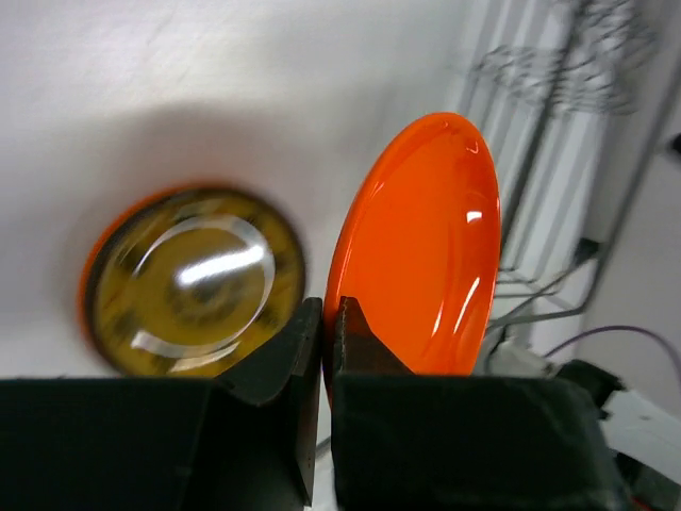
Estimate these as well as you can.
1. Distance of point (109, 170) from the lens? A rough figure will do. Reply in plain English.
Point (109, 170) sits 0.23 metres from the camera.
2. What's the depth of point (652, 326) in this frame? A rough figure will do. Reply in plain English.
Point (652, 326) sits 0.72 metres from the camera.
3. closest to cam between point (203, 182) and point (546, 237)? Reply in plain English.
Of point (203, 182) and point (546, 237), the shallower in depth is point (203, 182).
